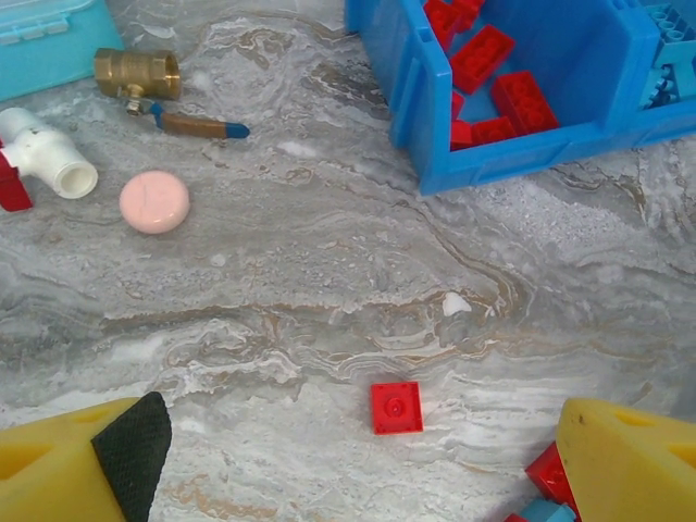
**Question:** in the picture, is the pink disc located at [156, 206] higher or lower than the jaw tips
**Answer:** In the picture, the pink disc located at [156, 206] appears higher than the jaw tips.

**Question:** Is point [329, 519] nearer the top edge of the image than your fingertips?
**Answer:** No.

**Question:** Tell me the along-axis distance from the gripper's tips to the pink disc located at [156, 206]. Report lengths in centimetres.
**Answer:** Approximately 23 cm.

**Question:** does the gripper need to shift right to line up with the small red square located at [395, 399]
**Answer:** yes

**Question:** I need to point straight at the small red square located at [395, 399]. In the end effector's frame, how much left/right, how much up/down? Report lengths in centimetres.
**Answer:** Go 2 cm to the right and 13 cm down.

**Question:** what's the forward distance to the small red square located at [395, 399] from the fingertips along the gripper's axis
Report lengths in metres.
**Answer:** 0.15 m ahead.

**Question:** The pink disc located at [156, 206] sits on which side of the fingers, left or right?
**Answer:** Left, I think.

